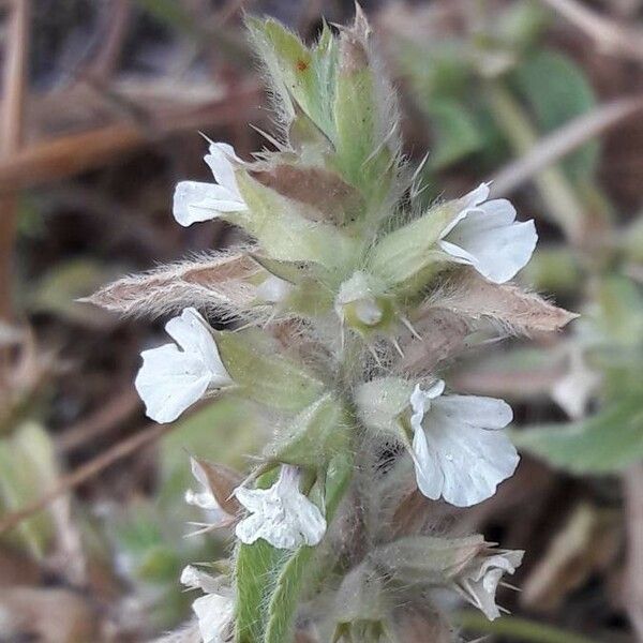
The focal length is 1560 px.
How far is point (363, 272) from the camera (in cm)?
12.6
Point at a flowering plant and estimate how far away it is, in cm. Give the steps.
Location: (338, 360)
Endpoints: (325, 26), (350, 639)
Size in pixels = √((350 − 325)² + (639 − 26)²) = 614 px
True size ≈ 5.0 cm
Depth = focal length × true size ÷ size in pixels = 1560 × 5.0 ÷ 614 = 12.7 cm
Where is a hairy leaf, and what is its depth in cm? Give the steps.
Location: (184, 286)
Endpoints: (86, 299), (259, 271)
Size in pixels = √((259 − 86)² + (299 − 271)²) = 175 px
True size ≈ 1.4 cm
Depth = focal length × true size ÷ size in pixels = 1560 × 1.4 ÷ 175 = 12.5 cm
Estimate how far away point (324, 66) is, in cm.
12.8
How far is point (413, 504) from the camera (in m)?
0.14
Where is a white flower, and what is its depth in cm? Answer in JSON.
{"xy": [460, 445], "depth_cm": 12.3}
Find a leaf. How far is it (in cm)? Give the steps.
Location: (363, 115)
Endpoints: (357, 5), (376, 200)
Size in pixels = √((376 − 357)² + (200 − 5)²) = 196 px
True size ≈ 1.6 cm
Depth = focal length × true size ÷ size in pixels = 1560 × 1.6 ÷ 196 = 12.7 cm
